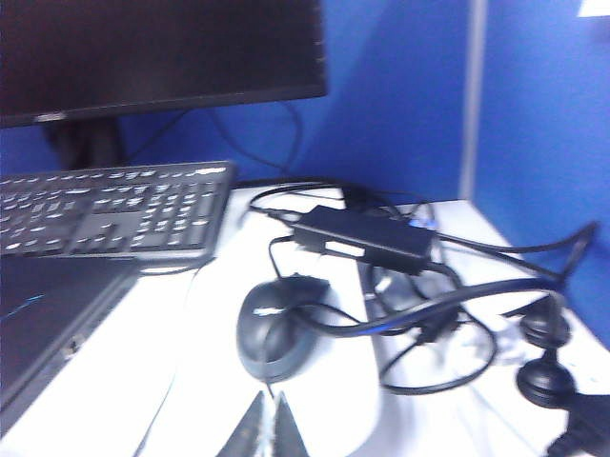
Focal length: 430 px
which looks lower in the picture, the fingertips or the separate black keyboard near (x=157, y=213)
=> In the picture, the fingertips appear lower than the separate black keyboard near (x=157, y=213).
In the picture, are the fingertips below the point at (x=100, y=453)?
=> No.
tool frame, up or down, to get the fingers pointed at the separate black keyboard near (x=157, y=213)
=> Move down.
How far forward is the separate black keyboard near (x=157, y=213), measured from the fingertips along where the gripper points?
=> Close to 33.8 cm.
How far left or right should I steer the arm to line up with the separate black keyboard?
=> Maybe 16.1 cm left.
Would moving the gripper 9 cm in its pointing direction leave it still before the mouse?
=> yes
